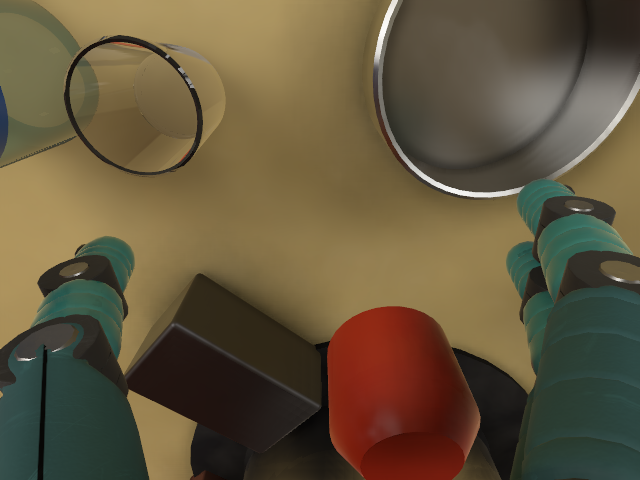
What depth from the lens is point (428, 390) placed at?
0.314 ft

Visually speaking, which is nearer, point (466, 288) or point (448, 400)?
point (448, 400)

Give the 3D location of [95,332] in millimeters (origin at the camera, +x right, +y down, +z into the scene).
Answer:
(-49, 20, 79)

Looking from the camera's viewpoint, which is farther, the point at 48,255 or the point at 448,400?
the point at 48,255

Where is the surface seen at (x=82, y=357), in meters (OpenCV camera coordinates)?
(-0.048, 0.024, 0.073)

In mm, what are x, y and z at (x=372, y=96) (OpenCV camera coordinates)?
(21, -57, 143)

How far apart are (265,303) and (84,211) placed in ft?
0.382

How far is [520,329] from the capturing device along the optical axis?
246mm

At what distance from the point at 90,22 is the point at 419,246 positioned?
0.197 m

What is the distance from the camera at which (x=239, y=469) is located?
1.019ft

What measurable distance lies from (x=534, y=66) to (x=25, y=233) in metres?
0.282

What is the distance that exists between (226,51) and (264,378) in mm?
166

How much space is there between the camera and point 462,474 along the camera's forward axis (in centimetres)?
22.5

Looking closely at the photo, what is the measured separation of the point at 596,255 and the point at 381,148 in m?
0.127

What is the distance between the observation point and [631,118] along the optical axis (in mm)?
182

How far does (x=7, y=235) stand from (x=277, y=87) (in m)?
0.179

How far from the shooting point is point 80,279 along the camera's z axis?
0.100 m

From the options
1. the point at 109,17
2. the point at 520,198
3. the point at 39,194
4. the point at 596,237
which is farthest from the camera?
the point at 39,194

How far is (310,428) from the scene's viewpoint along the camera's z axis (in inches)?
9.91

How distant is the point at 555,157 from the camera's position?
162 mm

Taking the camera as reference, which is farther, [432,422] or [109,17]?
[109,17]

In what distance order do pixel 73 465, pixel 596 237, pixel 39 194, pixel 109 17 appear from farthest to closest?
pixel 39 194
pixel 109 17
pixel 596 237
pixel 73 465

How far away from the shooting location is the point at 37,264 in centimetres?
22.0
